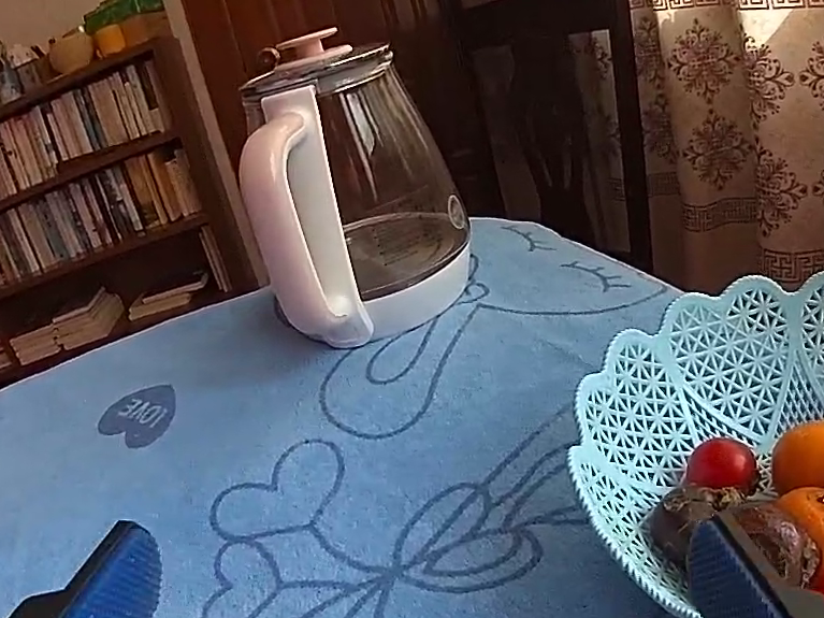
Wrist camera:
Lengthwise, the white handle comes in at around 15.8 centimetres.
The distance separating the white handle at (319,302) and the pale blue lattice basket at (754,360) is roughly 24.3 centimetres.
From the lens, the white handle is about 38.8 centimetres away.
